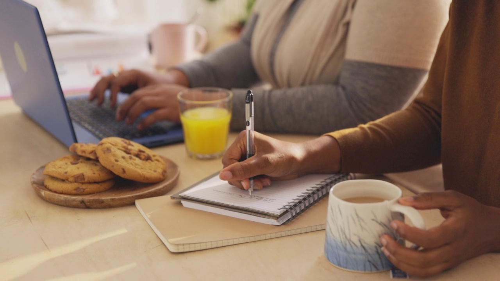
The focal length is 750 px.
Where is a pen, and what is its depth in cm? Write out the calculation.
Location: (250, 130)
Endpoints: (249, 90), (251, 195)
Size in the image = sqrt((251 - 249)^2 + (195 - 90)^2) = 105 px
Physical size ≈ 13.0 cm
Depth = focal length * physical size / size in the image = 750 * 13.0 / 105 = 92.9 cm
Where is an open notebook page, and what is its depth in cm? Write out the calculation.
Location: (259, 197)
Endpoints: (181, 195), (329, 174)
Size in the image = sqrt((329 - 181)^2 + (195 - 174)^2) = 149 px
Physical size ≈ 19.0 cm
Depth = focal length * physical size / size in the image = 750 * 19.0 / 149 = 95.6 cm
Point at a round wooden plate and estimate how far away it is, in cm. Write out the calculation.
Location: (110, 195)
Endpoints: (39, 195), (176, 183)
Size in the image = sqrt((176 - 39)^2 + (195 - 183)^2) = 138 px
Physical size ≈ 17.9 cm
Depth = focal length * physical size / size in the image = 750 * 17.9 / 138 = 97.3 cm
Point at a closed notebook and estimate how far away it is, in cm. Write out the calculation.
Location: (218, 226)
Endpoints: (144, 218), (324, 226)
Size in the image = sqrt((324 - 144)^2 + (226 - 218)^2) = 180 px
Physical size ≈ 21.6 cm
Depth = focal length * physical size / size in the image = 750 * 21.6 / 180 = 90.0 cm
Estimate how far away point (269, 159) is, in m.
0.94
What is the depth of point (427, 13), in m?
1.11
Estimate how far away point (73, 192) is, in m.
0.96
